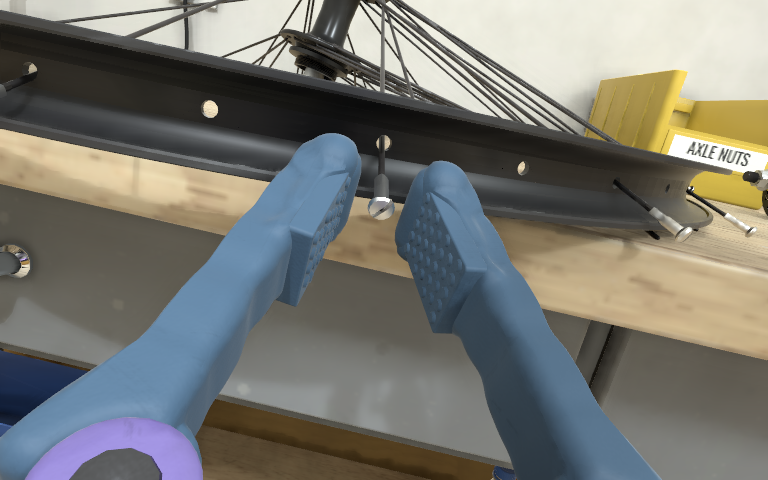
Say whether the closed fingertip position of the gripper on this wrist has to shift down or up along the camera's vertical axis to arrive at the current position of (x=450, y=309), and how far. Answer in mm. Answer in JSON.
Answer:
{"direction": "down", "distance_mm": 29}

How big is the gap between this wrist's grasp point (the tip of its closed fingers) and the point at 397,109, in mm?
29

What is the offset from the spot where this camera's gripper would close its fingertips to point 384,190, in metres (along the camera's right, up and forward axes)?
(0.002, 0.000, -0.005)

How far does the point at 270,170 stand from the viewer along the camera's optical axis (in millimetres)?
135

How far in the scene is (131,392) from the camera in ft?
0.203

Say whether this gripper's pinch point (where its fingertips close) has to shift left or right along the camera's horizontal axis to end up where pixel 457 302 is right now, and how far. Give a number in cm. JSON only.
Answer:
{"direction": "right", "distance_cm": 1.8}

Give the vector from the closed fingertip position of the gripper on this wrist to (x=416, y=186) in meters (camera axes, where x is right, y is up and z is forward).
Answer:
(0.010, 0.001, -0.010)

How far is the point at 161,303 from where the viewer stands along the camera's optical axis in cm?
28.2

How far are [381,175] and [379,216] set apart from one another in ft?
0.051

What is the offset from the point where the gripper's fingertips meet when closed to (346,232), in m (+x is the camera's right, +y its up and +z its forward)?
(-0.014, -0.010, 0.067)

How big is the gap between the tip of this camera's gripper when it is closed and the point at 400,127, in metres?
0.029

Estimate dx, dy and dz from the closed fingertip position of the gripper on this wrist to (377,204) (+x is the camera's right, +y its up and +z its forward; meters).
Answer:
(0.000, -0.004, -0.011)

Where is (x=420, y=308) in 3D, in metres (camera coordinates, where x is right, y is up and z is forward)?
(0.020, -0.038, 0.269)

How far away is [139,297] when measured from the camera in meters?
0.282

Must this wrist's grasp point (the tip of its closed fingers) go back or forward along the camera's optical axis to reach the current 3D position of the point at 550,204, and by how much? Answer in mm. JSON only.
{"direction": "forward", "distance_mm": 42}

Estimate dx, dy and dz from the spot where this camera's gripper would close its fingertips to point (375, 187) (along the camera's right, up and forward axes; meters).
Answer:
(-0.001, 0.001, -0.003)

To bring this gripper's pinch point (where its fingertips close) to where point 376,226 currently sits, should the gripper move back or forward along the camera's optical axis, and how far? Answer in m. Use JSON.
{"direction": "forward", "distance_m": 0.066}

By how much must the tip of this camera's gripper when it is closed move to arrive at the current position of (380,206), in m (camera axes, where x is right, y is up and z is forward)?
(0.000, -0.004, -0.011)
